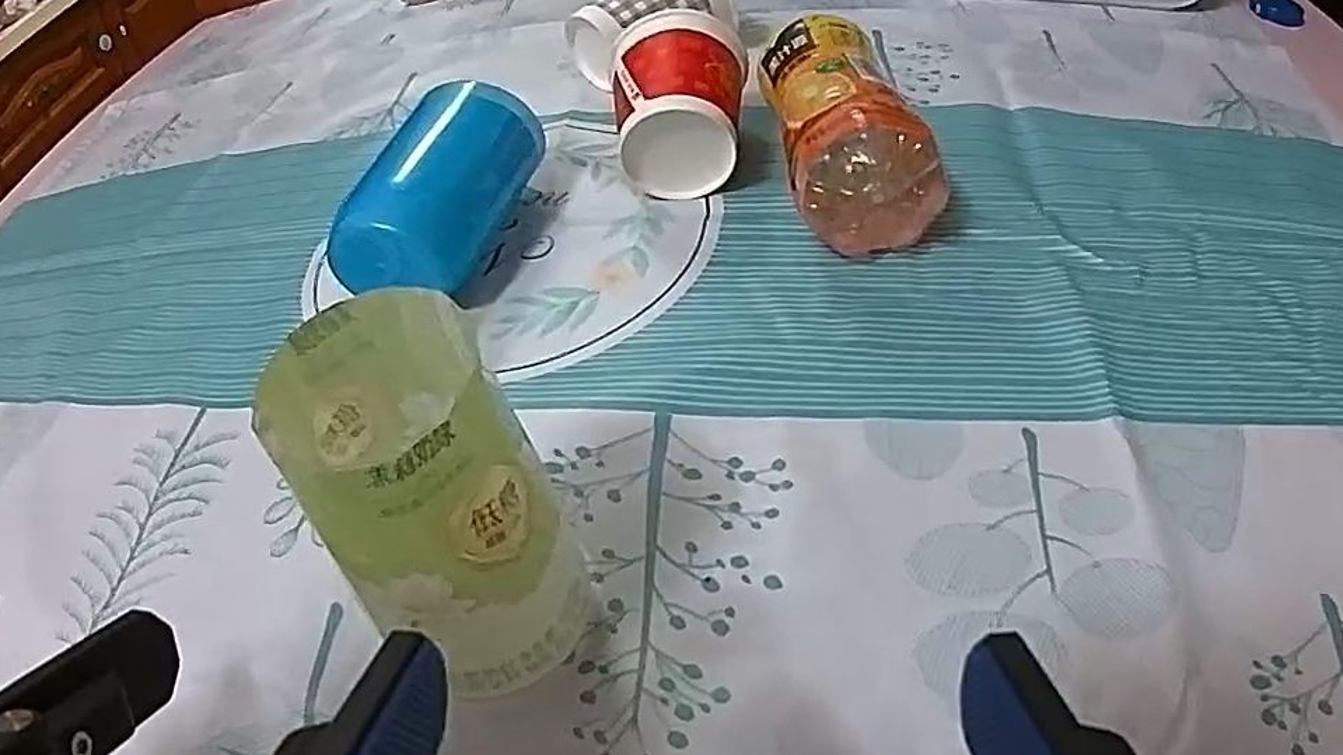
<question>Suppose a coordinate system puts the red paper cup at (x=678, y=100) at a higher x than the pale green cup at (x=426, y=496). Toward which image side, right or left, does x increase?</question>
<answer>right</answer>
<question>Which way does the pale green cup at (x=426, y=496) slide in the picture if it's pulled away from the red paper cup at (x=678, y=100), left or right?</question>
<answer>left</answer>
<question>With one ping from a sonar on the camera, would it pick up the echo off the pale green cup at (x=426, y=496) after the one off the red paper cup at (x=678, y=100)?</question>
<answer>no</answer>
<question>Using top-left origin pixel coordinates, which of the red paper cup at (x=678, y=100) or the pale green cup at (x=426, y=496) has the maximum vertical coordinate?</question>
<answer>the pale green cup</answer>
